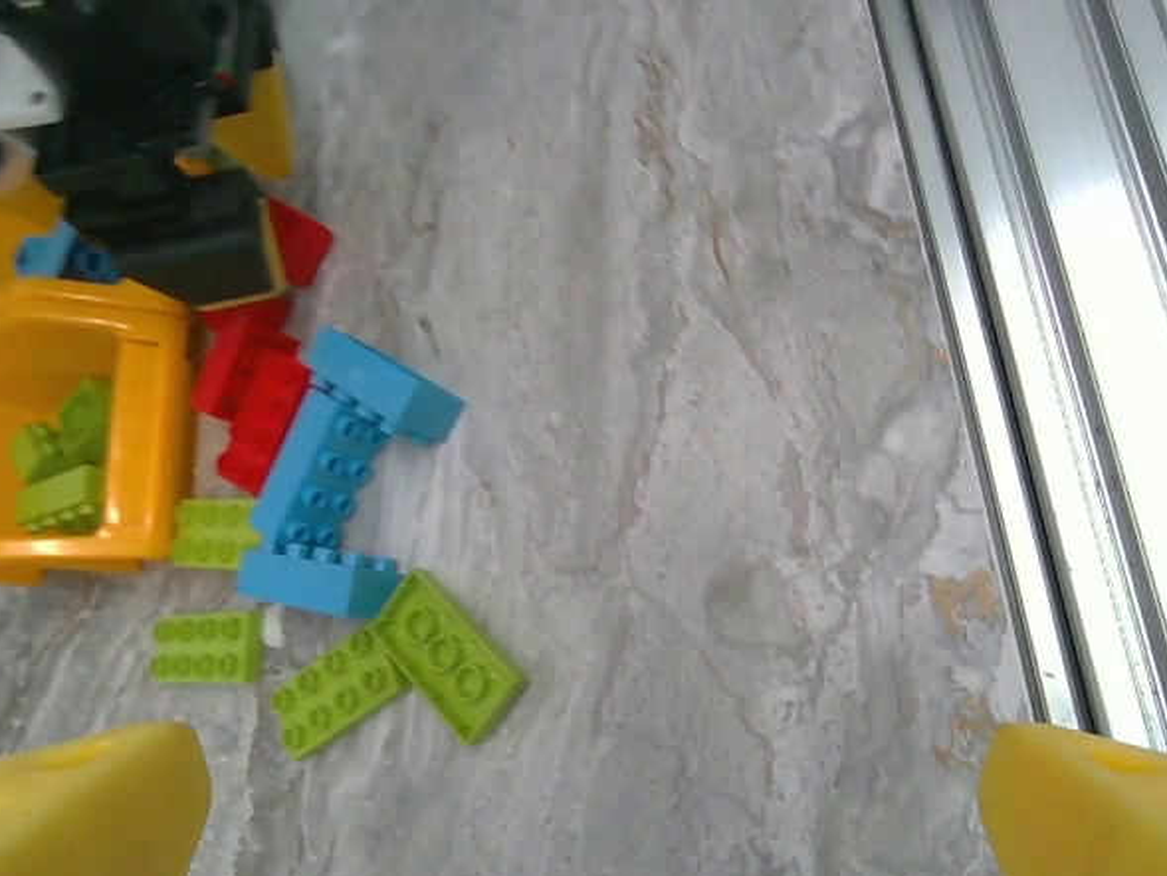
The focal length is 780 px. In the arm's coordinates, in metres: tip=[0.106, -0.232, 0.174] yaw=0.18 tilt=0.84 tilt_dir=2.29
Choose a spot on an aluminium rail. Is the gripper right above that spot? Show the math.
Aluminium rail: pixel (1047, 298)
Spot straight below the gripper: (863, 711)
Offset right in the image ≈ 0.062 m
Offset up in the image ≈ 0.118 m
Image right, in the arm's axes = (cos(yaw), sin(yaw)) = (cos(0.18), sin(0.18)) = (0.984, 0.179)
Image up, in the arm's axes = (-sin(yaw), cos(yaw)) = (-0.179, 0.984)
Move = offset right × image right + offset up × image up = 0.062 × (0.984, 0.179) + 0.118 × (-0.179, 0.984) = (0.040, 0.127) m
Target = tip + move = (0.106, -0.232) + (0.040, 0.127) = (0.146, -0.105) m
Length of the move = √(0.040² + 0.127²) = 0.133 m
Lined up (within 0.02 m)? 0.133 ≥ 0.02, so no
